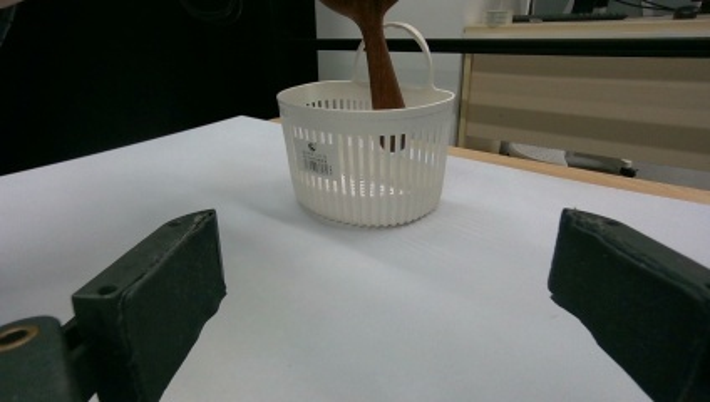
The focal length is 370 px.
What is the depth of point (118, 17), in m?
1.117
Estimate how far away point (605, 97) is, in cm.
117.9
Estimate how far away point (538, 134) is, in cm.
135.7
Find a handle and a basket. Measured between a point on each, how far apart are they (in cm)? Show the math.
Handle: pixel (402, 25), depth ~ 32.6 cm
Basket: pixel (365, 153), depth ~ 27.4 cm
Difference across the image ~ 12.7 cm
Depth difference = 32.6 - 27.4 = 5.2 cm
Distance = sqrt(difference across the image**2 + depth difference**2) = sqrt(12.7**2 + 5.2**2) = 13.7 cm
